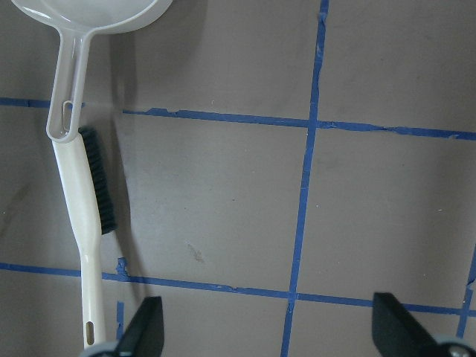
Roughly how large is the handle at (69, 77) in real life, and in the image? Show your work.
Real size ≈ 12.7 cm
Endpoints: (62, 142), (75, 31)
Size in the image = √((75 - 62)² + (142 - 31)²) = 112 px
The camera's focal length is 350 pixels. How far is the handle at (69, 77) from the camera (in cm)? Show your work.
Distance from the camera = focal length · real size / size in the image = 350 · 12.7 / 112 = 39.7 cm
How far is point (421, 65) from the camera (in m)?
0.42
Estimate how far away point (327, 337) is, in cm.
49.2
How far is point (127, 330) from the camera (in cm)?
11.8
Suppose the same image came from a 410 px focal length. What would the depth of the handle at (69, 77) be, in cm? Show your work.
Distance from the camera = focal length · real size / size in the image = 410 · 12.7 / 112 = 46.5 cm
